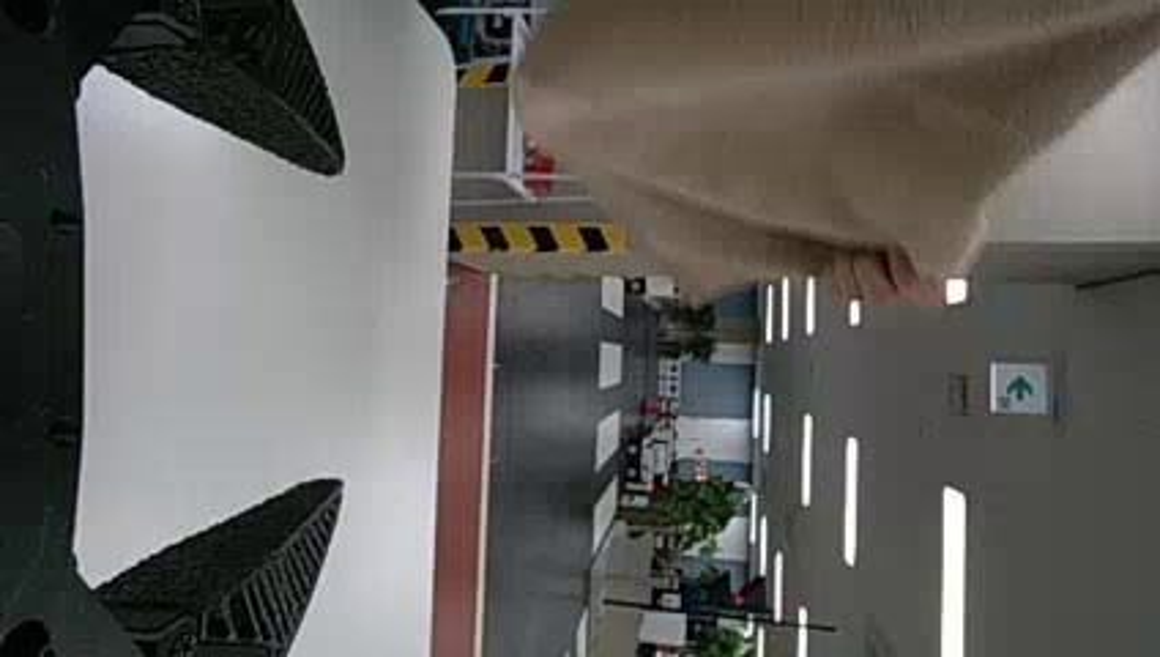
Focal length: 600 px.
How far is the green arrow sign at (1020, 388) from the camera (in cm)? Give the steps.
Actual span ≈ 23.9 cm
Edges: (1020, 362), (1020, 414)
Span in the image = 414 - 362 = 52 px
Depth = focal length · actual span / span in the image = 600 · 23.9 / 52 = 275.8 cm
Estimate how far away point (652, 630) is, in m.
11.57
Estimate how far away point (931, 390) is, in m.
4.17
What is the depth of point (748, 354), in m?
9.53
